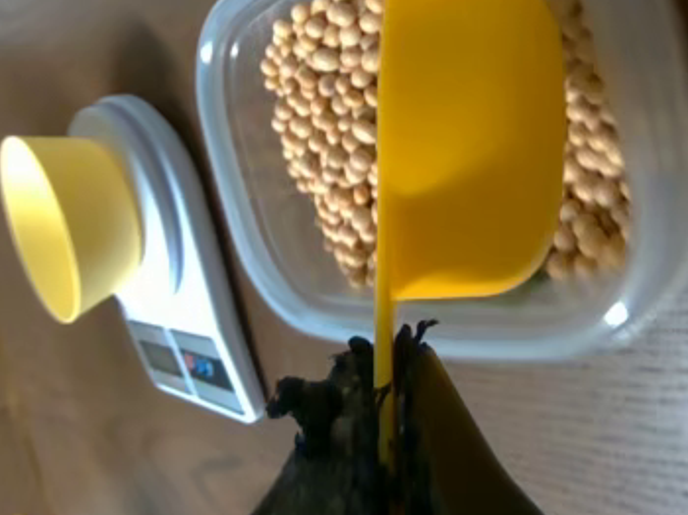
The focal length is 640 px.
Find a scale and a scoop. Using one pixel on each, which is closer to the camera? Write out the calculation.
Scale: pixel (173, 295), depth ≈ 40.7 cm
Scoop: pixel (472, 99), depth ≈ 10.9 cm
Compare the depths: 10.9 < 40.7
Answer: scoop
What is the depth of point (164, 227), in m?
0.374
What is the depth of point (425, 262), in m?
0.104
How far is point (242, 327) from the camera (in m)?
0.402
